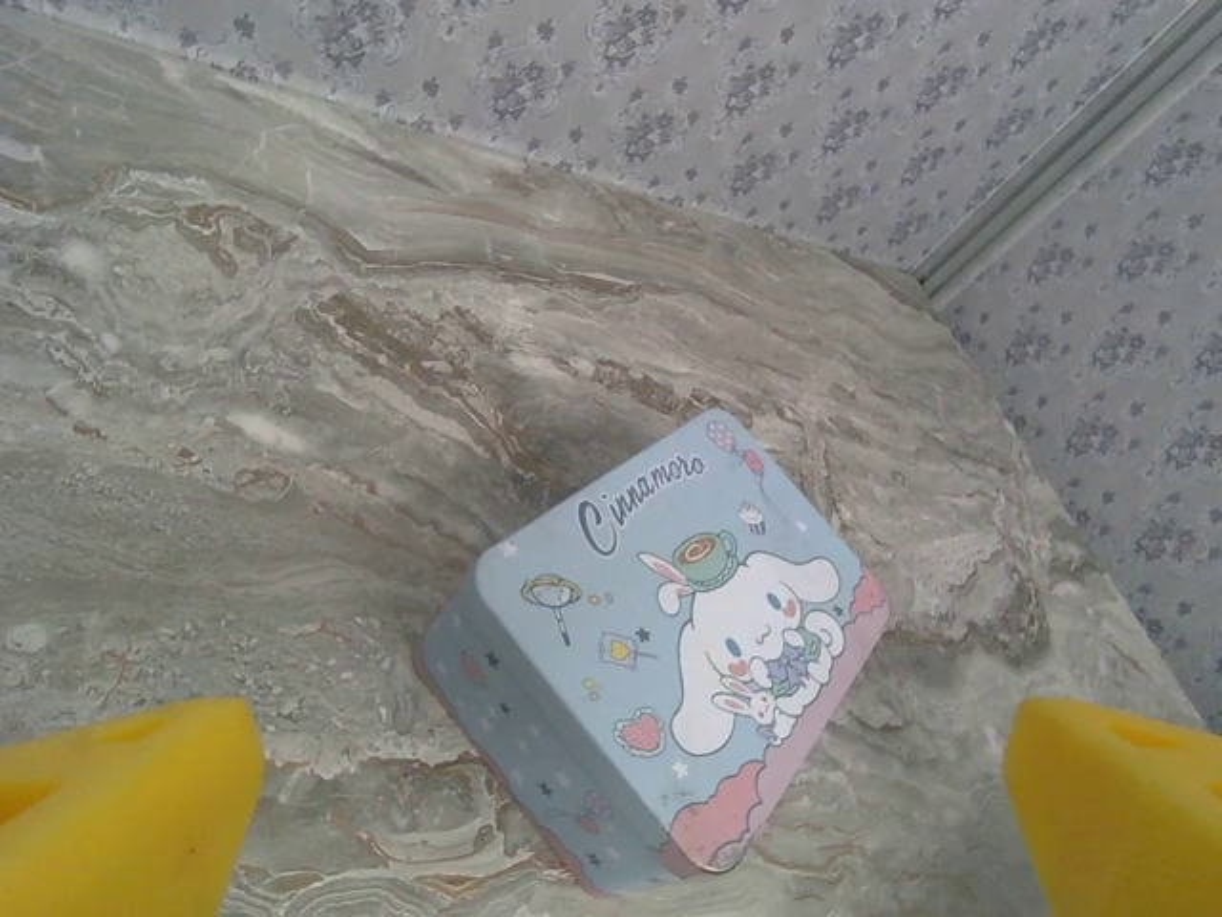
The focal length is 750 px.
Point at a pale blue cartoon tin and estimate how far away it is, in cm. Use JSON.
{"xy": [646, 658], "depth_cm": 26.1}
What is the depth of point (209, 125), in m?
0.41
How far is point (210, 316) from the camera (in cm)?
33.8
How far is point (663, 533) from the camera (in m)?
0.30
